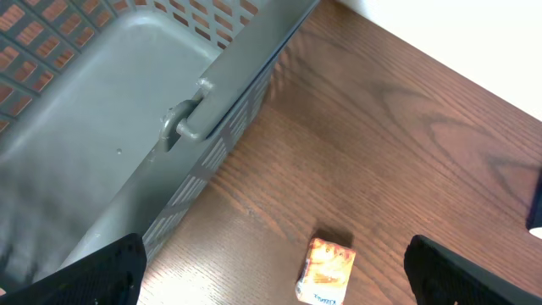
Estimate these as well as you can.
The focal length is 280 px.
- What's the distance from my viewpoint to the point at (x=456, y=227), in cm? Don't use digits.
- Thirty-eight centimetres
- distance from camera to the point at (x=102, y=102), in cm? Don't use digits.
- Thirty-seven centimetres
- checking depth order, the point at (x=137, y=291) or the point at (x=250, y=193) nearer the camera?
- The point at (x=137, y=291)
- The point at (x=383, y=248) or the point at (x=428, y=55): which one is nearer the camera?
- The point at (x=383, y=248)
- Depth estimate for the point at (x=367, y=174), please. Report lengths in cm. Don't use digits.
- Thirty-eight centimetres
- How far off is the point at (x=367, y=174) from the point at (x=456, y=227), in cm? Don't use digits.
- Fourteen centimetres
- How far apart, point to point, are the point at (x=383, y=248) and the point at (x=137, y=291), in cm? Don't use digits.
- Thirty-four centimetres
